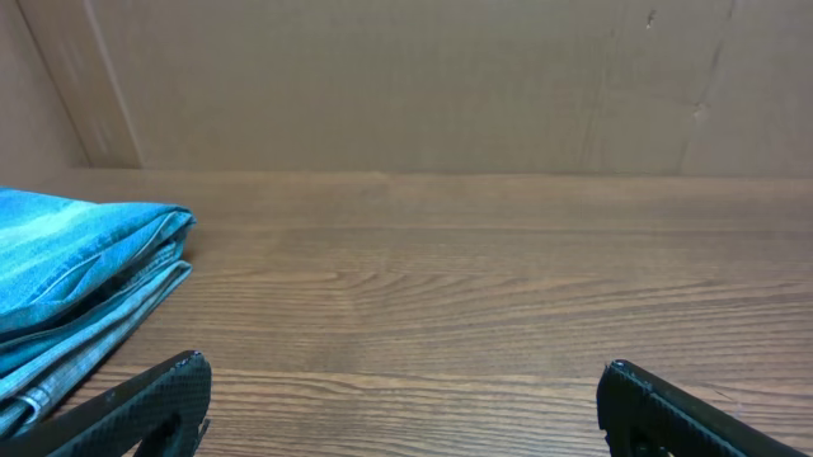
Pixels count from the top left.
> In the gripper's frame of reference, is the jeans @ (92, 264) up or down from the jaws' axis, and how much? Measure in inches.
3.1 inches down
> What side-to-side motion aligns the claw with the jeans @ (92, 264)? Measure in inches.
8.9 inches left
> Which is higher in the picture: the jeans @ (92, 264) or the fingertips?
the jeans @ (92, 264)
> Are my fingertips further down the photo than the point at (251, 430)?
no
